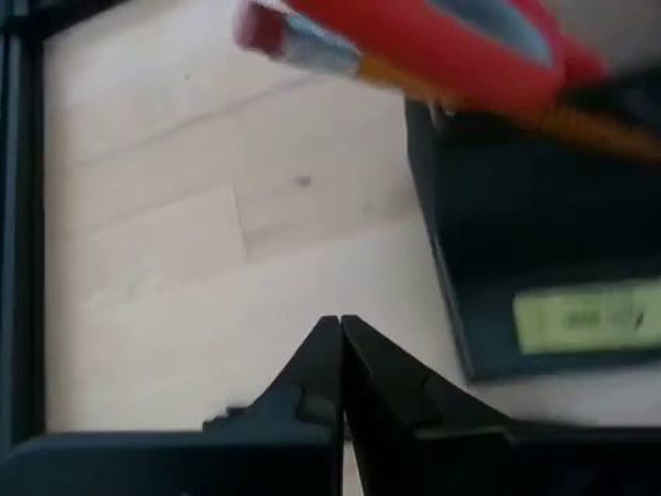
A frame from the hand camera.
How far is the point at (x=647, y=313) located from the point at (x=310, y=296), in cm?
Just about 12.2 cm.

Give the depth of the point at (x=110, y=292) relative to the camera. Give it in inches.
Close to 8.4 in.

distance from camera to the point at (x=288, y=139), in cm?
21.9 cm.

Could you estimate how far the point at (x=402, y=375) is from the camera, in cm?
Somewhere near 7.4 cm.

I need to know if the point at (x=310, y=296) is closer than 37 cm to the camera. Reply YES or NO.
YES.

